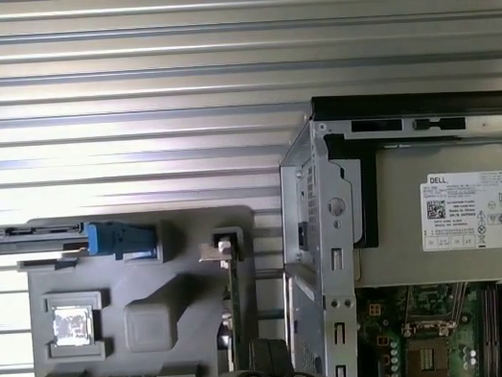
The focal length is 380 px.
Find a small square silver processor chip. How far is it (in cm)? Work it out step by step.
Position in the image: (72, 323)
Edges: (53, 326), (92, 326)
Span in the image = 92 − 53 = 39 px
Physical span ≈ 3.6 cm
Distance = focal length × physical span / span in the image = 380 × 3.6 / 39 = 35.1 cm
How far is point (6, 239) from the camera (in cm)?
21.1
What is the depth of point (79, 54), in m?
0.360
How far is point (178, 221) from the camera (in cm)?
35.7
